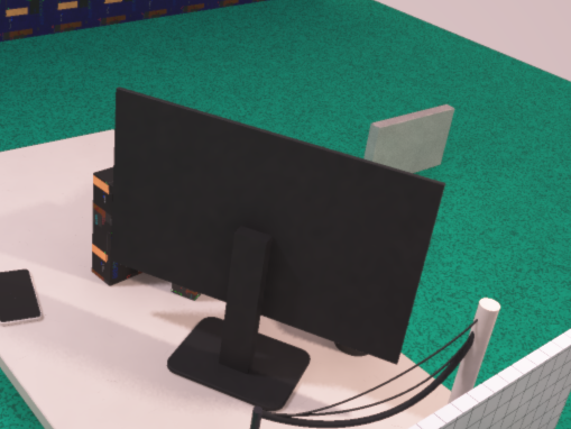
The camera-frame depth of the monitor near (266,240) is 125 centimetres.
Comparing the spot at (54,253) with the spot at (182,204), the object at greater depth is the spot at (54,253).
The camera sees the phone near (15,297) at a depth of 148 centimetres.
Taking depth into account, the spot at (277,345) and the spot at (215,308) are 16 centimetres apart.
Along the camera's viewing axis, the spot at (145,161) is 130 centimetres out.
